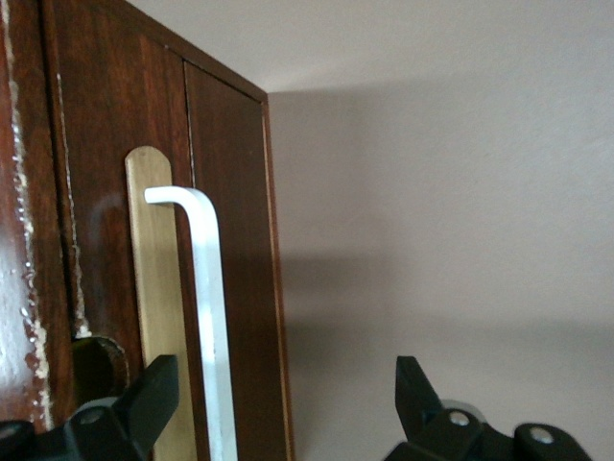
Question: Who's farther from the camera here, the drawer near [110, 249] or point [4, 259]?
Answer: The drawer near [110, 249] is deeper.

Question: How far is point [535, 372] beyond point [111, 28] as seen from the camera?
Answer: 10.4 cm more distance.

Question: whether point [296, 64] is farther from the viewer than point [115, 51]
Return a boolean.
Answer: true

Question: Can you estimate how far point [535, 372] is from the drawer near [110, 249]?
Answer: Roughly 28.6 cm in a straight line.

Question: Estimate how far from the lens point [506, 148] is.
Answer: Point [506, 148] sits about 26.4 cm away.

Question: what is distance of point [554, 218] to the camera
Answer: Maybe 25.6 cm.

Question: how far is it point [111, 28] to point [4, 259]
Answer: They're about 10.7 cm apart.

